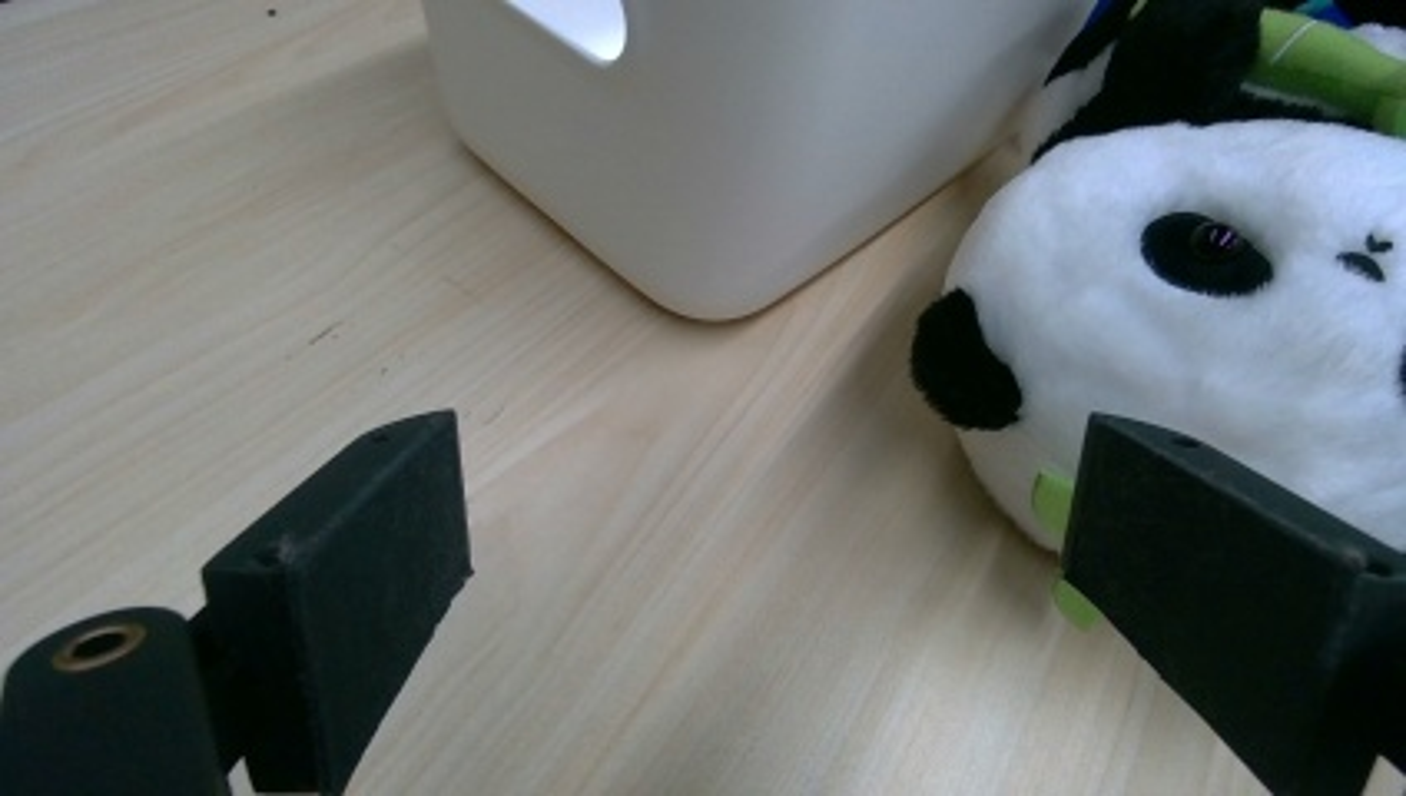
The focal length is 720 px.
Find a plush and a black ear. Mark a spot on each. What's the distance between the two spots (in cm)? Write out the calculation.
Plush: at (1175, 293), depth ~ 15.9 cm
Black ear: at (963, 379), depth ~ 18.0 cm
Difference in the image plane ~ 4.4 cm
Depth difference = 18.0 - 15.9 = 2.1 cm
Total distance = sqrt(difference in the image plane**2 + depth difference**2) = sqrt(4.4**2 + 2.1**2) = 4.9 cm
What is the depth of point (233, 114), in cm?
29.7
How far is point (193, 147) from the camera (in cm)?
28.2
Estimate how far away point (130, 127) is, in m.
0.285
